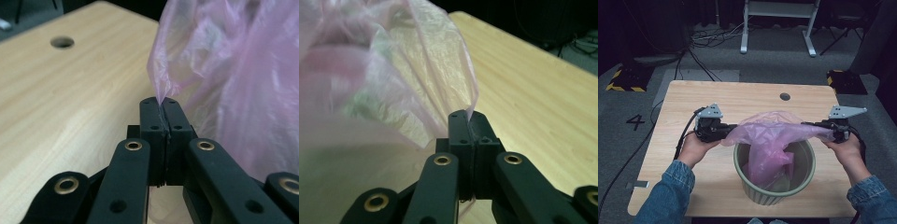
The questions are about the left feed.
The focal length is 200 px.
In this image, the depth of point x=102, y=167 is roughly 26.0 cm.
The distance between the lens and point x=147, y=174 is 6.0 cm.
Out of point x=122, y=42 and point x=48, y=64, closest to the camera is point x=48, y=64.
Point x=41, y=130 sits 27.9 cm from the camera.
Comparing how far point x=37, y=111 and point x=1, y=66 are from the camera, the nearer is point x=37, y=111.
